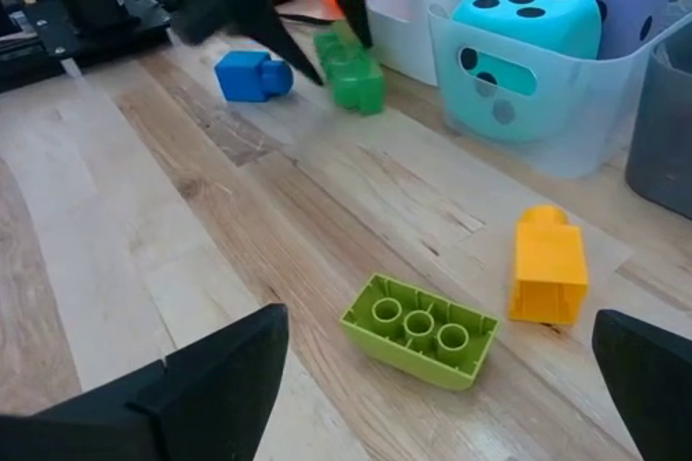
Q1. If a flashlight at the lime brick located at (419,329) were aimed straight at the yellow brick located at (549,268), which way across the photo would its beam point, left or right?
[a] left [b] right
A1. [b] right

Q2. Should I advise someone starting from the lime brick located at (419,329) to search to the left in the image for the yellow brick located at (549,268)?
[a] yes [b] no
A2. [b] no

